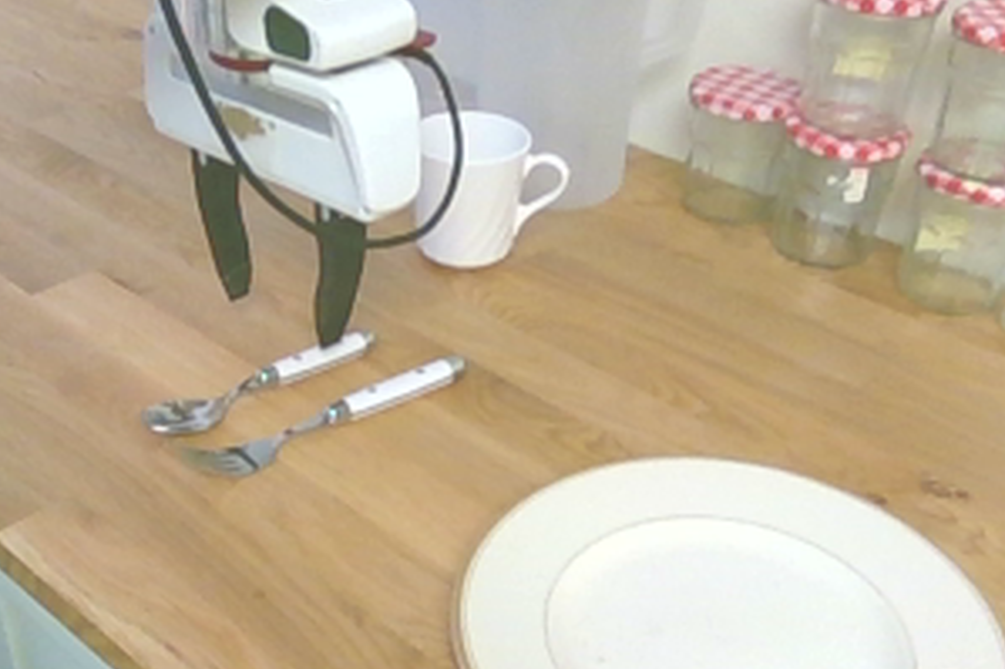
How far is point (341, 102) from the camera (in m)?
0.645
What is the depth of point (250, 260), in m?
0.819
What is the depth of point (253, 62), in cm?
68.3
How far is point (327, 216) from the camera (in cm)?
71.4
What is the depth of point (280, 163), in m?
0.713
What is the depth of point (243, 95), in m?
0.716
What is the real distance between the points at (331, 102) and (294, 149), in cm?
5.5
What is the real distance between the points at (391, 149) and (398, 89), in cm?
3.0
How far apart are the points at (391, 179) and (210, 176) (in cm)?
15.4
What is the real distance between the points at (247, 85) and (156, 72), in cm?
8.2
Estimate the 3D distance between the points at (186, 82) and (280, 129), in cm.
8.3
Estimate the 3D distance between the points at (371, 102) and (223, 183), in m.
0.156
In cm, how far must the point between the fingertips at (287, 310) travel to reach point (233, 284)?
4.2
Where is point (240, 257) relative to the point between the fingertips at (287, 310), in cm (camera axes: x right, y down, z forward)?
-3.0, -3.4, 0.9
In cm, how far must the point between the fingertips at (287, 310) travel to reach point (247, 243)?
5.0
